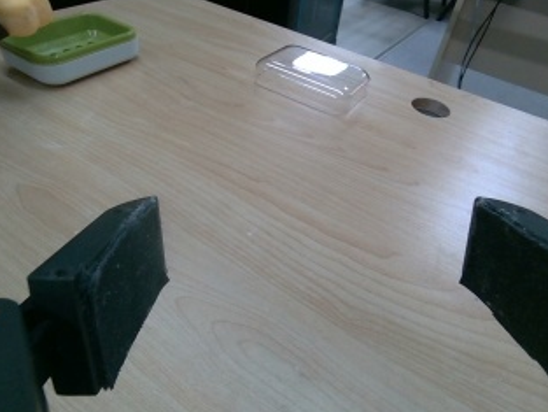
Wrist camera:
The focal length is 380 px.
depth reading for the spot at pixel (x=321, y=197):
13 inches
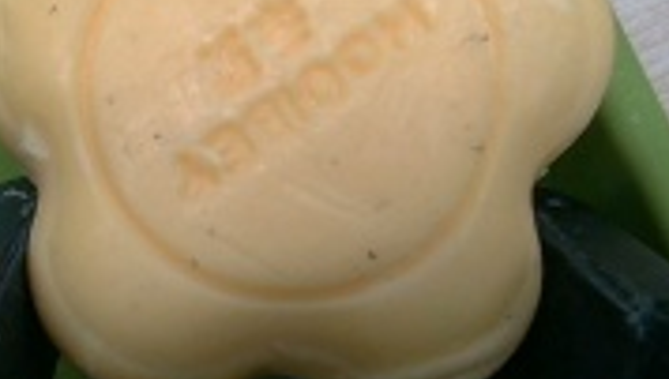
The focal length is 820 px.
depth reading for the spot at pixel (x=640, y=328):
3 inches
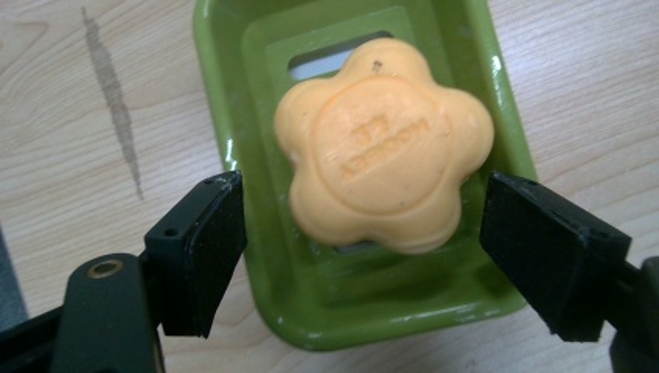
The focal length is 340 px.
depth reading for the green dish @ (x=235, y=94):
4 inches
